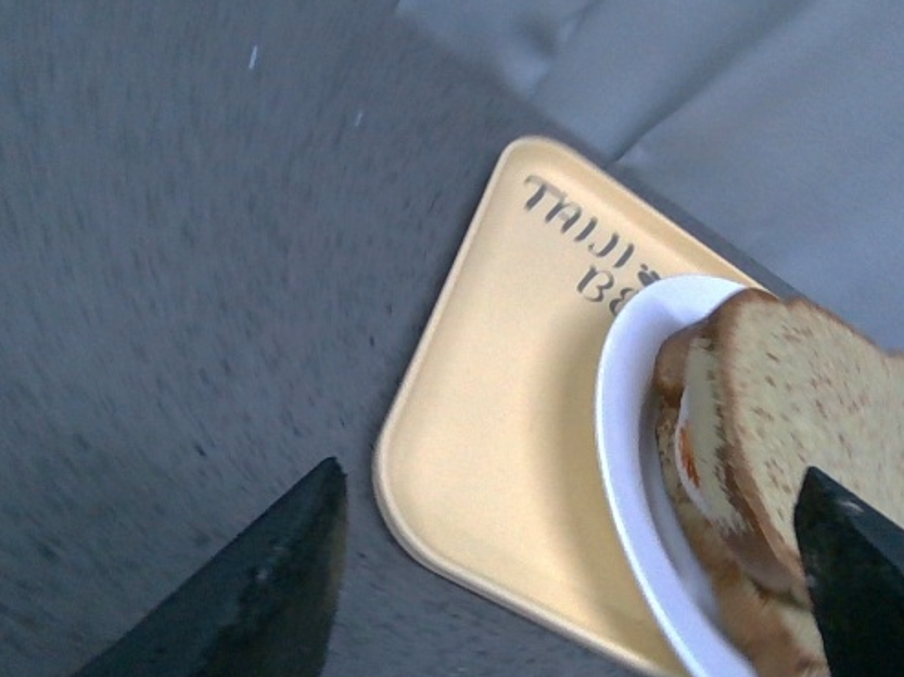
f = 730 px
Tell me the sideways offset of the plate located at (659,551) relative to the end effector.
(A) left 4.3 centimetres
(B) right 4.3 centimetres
(B)
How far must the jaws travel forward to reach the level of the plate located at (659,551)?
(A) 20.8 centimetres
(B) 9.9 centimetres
(B)
